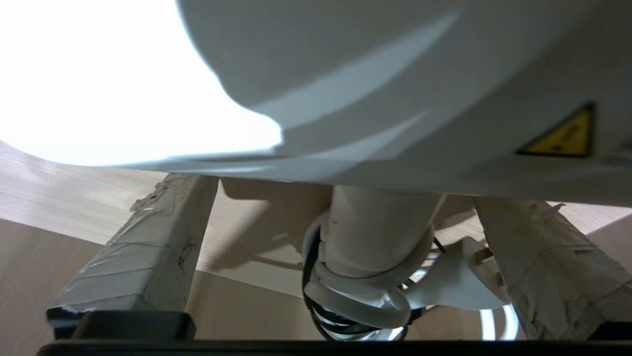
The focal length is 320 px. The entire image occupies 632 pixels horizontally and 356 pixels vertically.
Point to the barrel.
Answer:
(419, 75)

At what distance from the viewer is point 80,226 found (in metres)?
0.186

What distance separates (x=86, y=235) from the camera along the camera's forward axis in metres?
0.189
